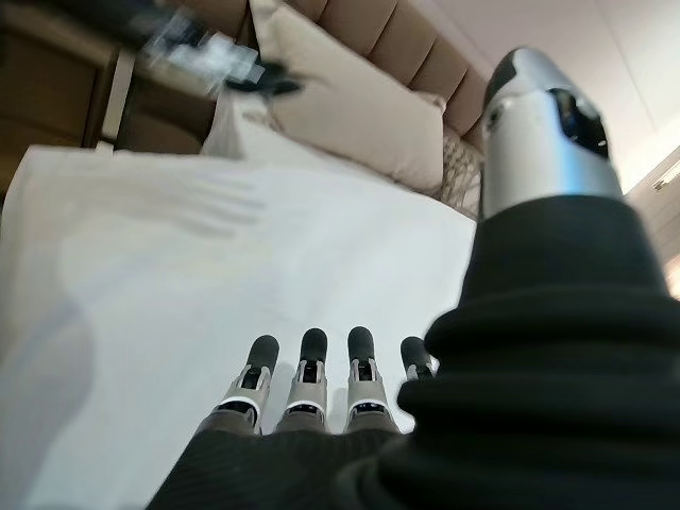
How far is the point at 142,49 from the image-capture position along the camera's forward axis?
0.171 m

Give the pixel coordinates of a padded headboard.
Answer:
(383,44)

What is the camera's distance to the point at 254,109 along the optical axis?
693mm

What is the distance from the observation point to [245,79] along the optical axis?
20.5 centimetres

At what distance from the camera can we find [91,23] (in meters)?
0.169

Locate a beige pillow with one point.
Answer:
(351, 106)

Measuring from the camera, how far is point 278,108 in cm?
71.3
